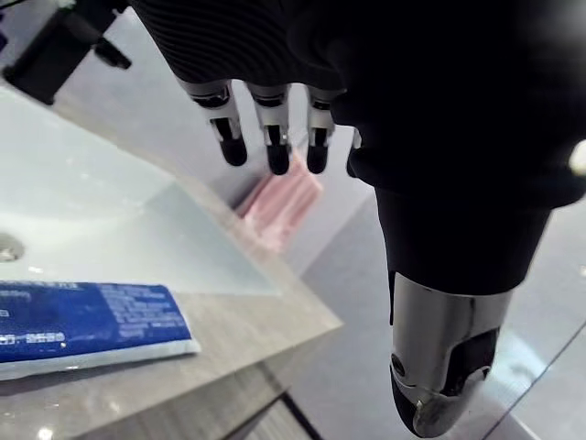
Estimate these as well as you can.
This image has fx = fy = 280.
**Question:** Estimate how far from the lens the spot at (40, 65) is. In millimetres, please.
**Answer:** It's 315 mm away.

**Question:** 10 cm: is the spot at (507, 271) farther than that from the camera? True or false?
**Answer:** false

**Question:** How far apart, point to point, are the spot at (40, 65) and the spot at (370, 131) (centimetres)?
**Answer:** Somewhere around 43.7 cm.

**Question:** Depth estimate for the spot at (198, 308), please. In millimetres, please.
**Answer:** Approximately 236 mm.

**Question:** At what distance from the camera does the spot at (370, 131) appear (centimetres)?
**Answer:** 6.2 cm from the camera.

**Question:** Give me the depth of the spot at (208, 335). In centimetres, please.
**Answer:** It's 21.7 cm away.

